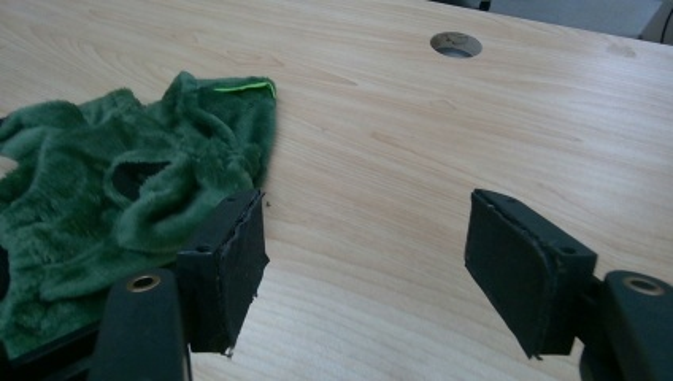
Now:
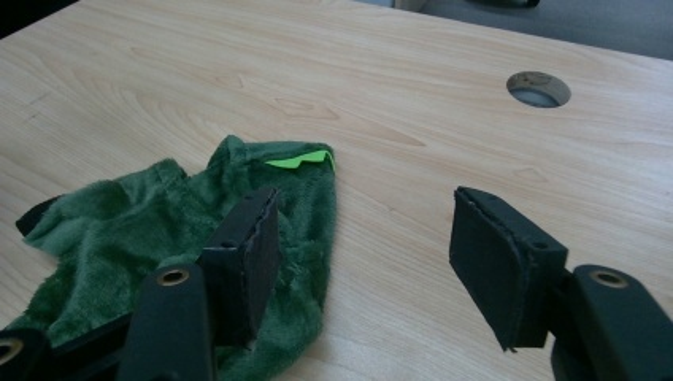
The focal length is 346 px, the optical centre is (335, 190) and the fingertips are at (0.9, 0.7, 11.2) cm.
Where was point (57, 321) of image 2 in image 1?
[18, 199]
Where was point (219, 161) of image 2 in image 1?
[173, 94]
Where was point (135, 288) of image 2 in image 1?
[92, 179]
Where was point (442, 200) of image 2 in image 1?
[367, 123]
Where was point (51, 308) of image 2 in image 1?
[11, 194]
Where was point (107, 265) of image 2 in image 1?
[65, 158]
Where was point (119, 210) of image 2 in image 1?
[77, 125]
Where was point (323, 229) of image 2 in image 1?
[262, 138]
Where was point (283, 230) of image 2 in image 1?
[227, 139]
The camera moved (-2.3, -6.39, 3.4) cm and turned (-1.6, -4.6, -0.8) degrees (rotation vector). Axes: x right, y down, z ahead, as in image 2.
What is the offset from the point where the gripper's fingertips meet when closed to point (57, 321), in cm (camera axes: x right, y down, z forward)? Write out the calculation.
In image 1: (18, 199)
Lens distortion: small
Without the rotation = (18, 199) rotated by (1.6, 4.6, 0.8) degrees = (66, 185)
Shift in y = 185 - 321 = -136 px
Pixels from centre = 185 - 190 = -5 px
Depth = (focal length * move down - pixels from centre * move ahead) / shift = (346 * (-6.39) - (-5) * 3.4) / (-136) = (-2210.94 - (-17)) / (-136) = -2193.94 / (-136) = 16.1 cm
Right of the camera ≈ -13.1 cm
Down from the camera ≈ 6.2 cm
Offset = (right, down, depth) - fingertips = (-13.1, 6.2, 16.1) - (0.9, 0.7, 11.2) = (-14.0, 5.5, 4.9) cm
Between the fingers? no
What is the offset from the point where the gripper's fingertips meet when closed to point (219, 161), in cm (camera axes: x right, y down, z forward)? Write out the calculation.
In image 1: (173, 94)
Lens distortion: small
Without the rotation = (173, 94) rotated by (1.6, 4.6, 0.8) degrees = (206, 85)
Shift in y = 85 - 161 = -76 px
Pixels from centre = 85 - 190 = -105 px
Depth = (focal length * move down - pixels from centre * move ahead) / shift = (346 * (-6.39) - (-105) * 3.4) / (-76) = (-2210.94 - (-357)) / (-76) = -1853.94 / (-76) = 24.4 cm
Right of the camera = (x - centre x) * depth / focal length = (219 - 335) * 24.4 / 346 = -8.2 cm
Down from the camera = (y - centre y) * depth / focal length = (161 - 190) * 24.4 / 346 = -2.0 cm
Offset = (right, down, depth) - fingertips = (-8.2, -2.0, 24.4) - (0.9, 0.7, 11.2) = (-9.1, -2.7, 13.2) cm
Between the fingers? no
